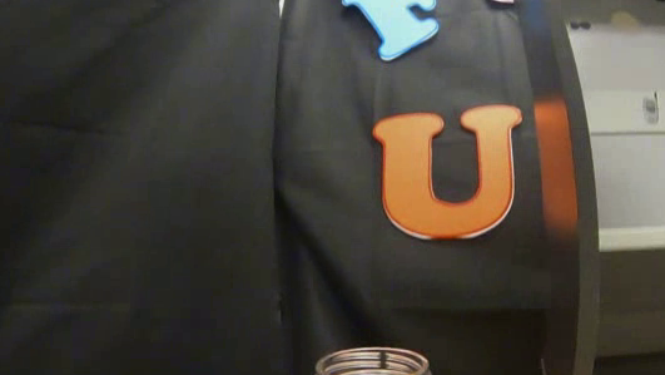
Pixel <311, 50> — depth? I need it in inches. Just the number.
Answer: 38.3
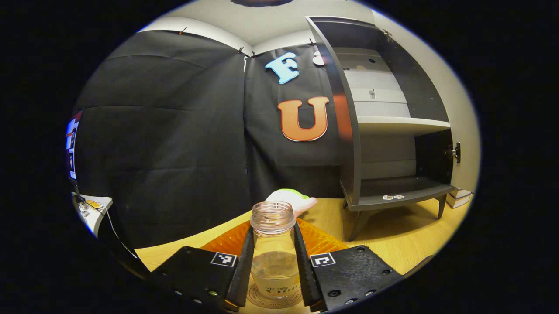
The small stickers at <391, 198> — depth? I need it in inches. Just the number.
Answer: 8.7
